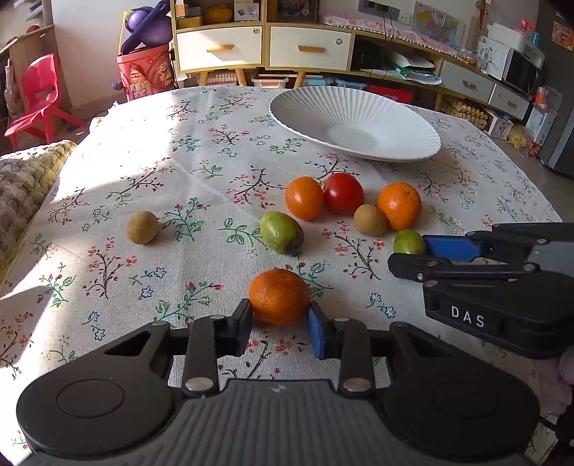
[request] need width of the green fruit at pixel [282, 233]
[reply] 3.3 cm
[request] Would you say the floral cloth at pixel [202, 157] or the green fruit at pixel [282, 233] is farther from the camera?
[reply] the floral cloth
[request] hey which is further back, the orange at pixel [280, 296] or the white ribbed plate at pixel [351, 122]
[reply] the white ribbed plate
